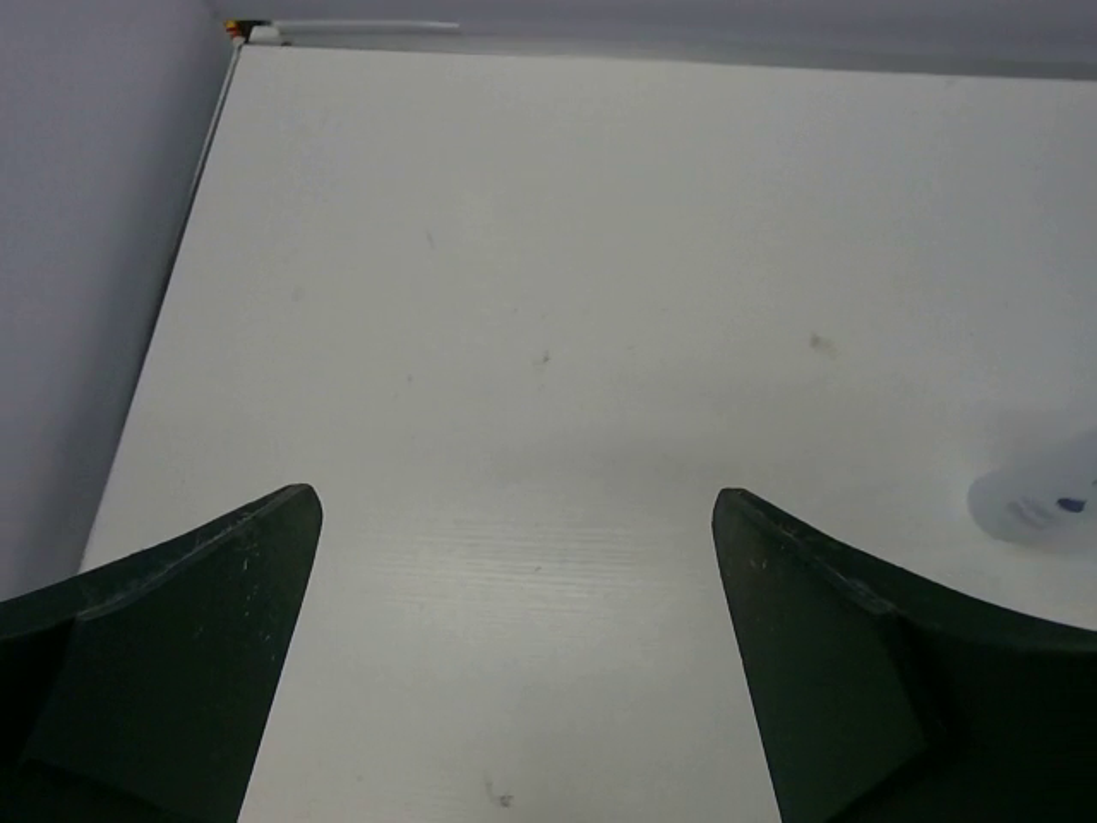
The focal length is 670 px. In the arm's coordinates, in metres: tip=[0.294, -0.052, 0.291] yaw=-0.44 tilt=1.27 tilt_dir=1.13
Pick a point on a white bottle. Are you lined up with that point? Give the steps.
White bottle: at (1025, 501)
Spot straight below the gripper: (538, 625)
Offset right in the picture ≈ 0.312 m
Offset up in the picture ≈ 0.075 m
Picture right, in the arm's axes = (cos(yaw), sin(yaw)) = (cos(-0.44), sin(-0.44)) = (0.905, -0.426)
Picture up, in the arm's axes = (-sin(yaw), cos(yaw)) = (0.426, 0.905)
Move = offset right × picture right + offset up × picture up = 0.312 × (0.905, -0.426) + 0.075 × (0.426, 0.905) = (0.314, -0.065) m
Goal = tip + move = (0.294, -0.052) + (0.314, -0.065) = (0.608, -0.117) m
Length of the move = √(0.314² + (-0.065)²) = 0.321 m
Lined up (within 0.02 m)? 0.321 ≥ 0.02, so no
